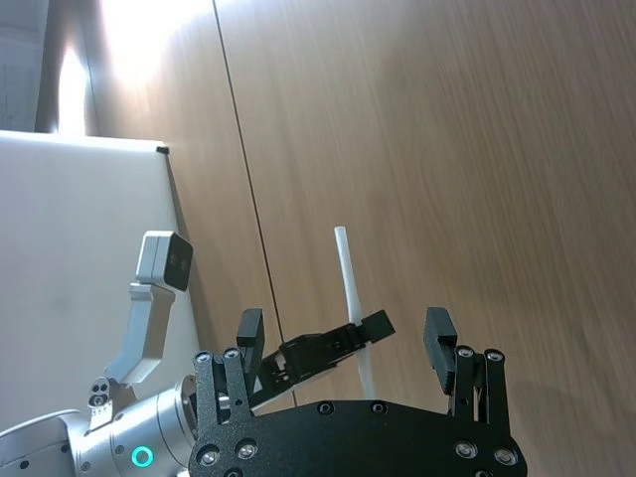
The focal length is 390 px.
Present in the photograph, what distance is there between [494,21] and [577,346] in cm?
24.5

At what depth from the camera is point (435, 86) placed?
1.091 ft

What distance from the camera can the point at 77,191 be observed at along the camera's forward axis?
79.3 centimetres

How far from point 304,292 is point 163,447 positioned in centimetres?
29.1

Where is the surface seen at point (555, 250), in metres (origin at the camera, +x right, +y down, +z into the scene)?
(0.171, 0.009, 0.278)

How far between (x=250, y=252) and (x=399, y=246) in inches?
12.11

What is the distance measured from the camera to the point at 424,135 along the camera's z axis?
34.7 centimetres

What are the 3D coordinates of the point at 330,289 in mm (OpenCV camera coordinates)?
(18, 63, 485)

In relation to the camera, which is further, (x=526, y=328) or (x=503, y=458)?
(x=526, y=328)

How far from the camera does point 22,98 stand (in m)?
2.91

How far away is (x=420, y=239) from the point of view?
1.205 feet

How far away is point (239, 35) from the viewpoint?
0.56 metres

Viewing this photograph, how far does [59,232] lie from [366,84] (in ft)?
2.25

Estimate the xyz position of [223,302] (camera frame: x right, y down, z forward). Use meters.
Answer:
(-0.176, 0.122, 0.748)

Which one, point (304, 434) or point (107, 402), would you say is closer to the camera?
point (304, 434)

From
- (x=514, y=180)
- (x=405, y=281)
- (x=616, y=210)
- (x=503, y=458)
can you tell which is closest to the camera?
(x=503, y=458)

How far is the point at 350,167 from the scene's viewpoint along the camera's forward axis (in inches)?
16.78

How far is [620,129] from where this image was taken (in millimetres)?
238

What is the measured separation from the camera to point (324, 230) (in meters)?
0.48

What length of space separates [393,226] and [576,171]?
0.17 m

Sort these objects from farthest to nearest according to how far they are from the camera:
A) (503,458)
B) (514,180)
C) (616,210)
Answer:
(514,180), (616,210), (503,458)

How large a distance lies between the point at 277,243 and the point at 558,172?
0.38m

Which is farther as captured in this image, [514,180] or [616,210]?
[514,180]
